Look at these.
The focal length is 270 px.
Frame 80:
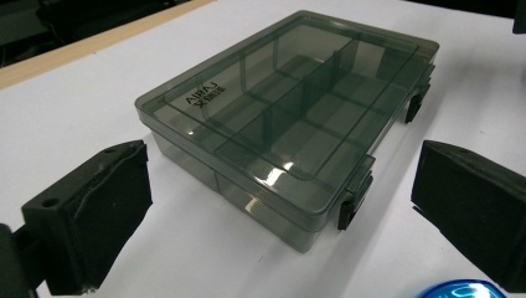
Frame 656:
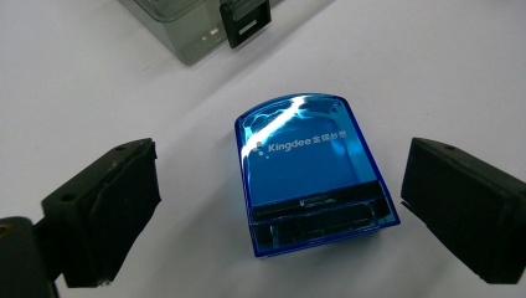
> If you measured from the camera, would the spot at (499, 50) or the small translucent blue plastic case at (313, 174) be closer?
the small translucent blue plastic case at (313, 174)
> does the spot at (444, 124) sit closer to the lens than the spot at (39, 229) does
no
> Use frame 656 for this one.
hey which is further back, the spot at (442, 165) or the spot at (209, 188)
The spot at (209, 188) is further.
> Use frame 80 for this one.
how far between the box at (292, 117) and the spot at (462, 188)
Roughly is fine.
Looks like 142 millimeters.
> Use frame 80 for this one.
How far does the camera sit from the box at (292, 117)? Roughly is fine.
I'd estimate 206 millimeters.
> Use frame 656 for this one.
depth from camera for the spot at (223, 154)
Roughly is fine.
Approximately 123 millimeters.
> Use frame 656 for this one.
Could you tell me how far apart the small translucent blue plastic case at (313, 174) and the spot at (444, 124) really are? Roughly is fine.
Straight line: 76 millimeters.
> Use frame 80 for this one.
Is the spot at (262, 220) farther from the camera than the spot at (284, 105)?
no
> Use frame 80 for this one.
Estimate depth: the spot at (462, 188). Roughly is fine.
Estimated at 73 millimeters.
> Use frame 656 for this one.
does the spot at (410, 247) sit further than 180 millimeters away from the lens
no
